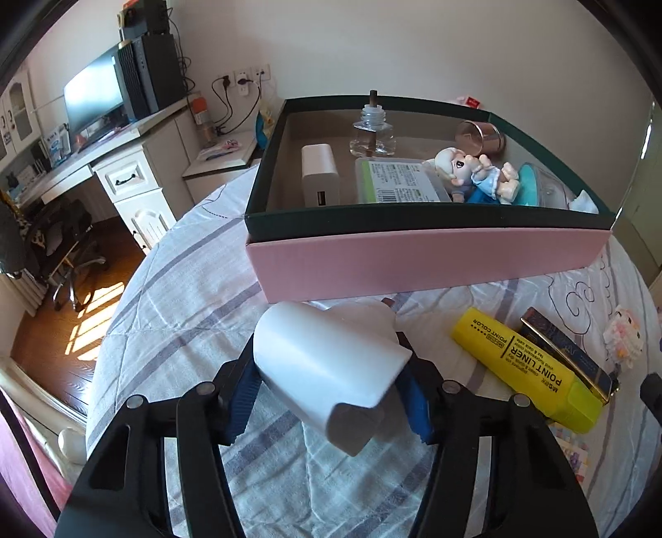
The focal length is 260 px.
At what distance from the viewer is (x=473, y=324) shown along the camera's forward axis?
0.111 meters

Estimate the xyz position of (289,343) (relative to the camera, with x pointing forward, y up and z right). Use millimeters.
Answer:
(80, -23, -12)

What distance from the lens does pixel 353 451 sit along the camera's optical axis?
3.20 inches

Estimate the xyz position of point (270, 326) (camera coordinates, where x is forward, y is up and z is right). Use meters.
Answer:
(0.087, -0.019, -0.019)

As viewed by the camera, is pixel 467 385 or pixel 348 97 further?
pixel 348 97

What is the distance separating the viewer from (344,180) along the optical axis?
0.671 ft

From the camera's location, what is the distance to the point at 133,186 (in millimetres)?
712

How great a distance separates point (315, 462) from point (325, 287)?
83 mm

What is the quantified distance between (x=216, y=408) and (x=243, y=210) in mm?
158

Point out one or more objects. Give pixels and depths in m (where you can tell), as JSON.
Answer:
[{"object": "white heart-shaped holder", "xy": [327, 364], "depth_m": 0.071}, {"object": "yellow highlighter", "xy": [530, 368], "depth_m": 0.084}, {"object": "white charger", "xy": [320, 176], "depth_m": 0.145}, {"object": "pink box", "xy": [430, 261], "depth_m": 0.118}, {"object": "glass bottle", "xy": [372, 133]}, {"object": "round table", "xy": [174, 290], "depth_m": 0.141}]

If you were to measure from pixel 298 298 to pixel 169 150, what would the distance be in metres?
0.984

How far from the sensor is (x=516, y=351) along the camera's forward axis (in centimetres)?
9.3

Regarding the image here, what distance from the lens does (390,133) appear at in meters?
0.210

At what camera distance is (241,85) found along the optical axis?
0.896 m

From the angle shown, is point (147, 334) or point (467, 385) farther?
point (147, 334)

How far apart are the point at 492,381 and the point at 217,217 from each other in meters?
0.214

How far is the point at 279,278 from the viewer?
0.395 ft
